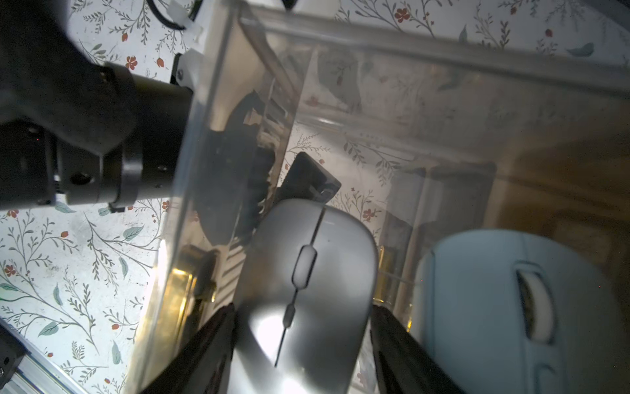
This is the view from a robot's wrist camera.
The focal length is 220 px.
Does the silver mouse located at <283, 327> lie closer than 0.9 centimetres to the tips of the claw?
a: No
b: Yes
a

